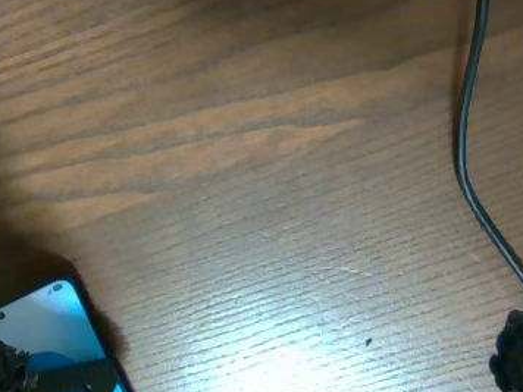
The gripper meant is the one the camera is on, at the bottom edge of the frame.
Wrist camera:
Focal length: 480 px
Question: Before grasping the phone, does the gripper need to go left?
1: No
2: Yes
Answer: 2

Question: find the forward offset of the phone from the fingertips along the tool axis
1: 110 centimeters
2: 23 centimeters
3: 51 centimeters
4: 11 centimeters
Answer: 4

